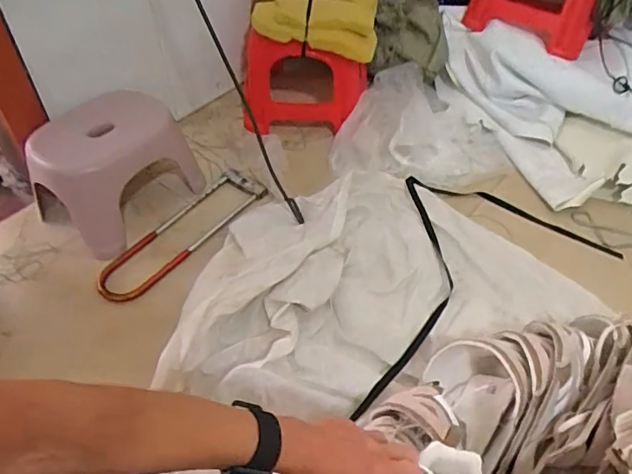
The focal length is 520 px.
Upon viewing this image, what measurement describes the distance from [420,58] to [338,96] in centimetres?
36.5

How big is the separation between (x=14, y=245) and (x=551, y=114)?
126.0 centimetres

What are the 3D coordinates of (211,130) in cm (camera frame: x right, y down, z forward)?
(-27.0, -27.7, 135.6)

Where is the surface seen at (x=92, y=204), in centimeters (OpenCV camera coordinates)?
(-43.3, -6.3, 101.3)

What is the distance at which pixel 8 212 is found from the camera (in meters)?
1.119

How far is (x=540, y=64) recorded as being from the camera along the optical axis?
128.6 cm

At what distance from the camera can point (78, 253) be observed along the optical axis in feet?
3.371

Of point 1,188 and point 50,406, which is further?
point 1,188

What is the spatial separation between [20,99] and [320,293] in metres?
0.668

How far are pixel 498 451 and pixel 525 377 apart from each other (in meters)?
0.106

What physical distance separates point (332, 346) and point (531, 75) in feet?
2.849

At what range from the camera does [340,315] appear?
912mm

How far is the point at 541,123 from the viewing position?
50.97 inches

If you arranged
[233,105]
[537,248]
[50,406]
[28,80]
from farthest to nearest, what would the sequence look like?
[233,105]
[537,248]
[28,80]
[50,406]

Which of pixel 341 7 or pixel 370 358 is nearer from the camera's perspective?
pixel 370 358

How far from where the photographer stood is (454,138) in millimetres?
1263

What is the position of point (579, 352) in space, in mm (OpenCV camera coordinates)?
(355, 156, 704)

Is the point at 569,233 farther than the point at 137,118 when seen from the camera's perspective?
Yes

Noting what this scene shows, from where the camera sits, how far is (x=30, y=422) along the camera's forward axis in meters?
0.288

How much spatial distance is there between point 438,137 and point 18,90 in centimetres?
89.0

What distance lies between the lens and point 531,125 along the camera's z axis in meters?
1.291

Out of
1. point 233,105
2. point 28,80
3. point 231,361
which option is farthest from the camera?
point 233,105

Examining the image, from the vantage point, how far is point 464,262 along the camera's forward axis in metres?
1.034
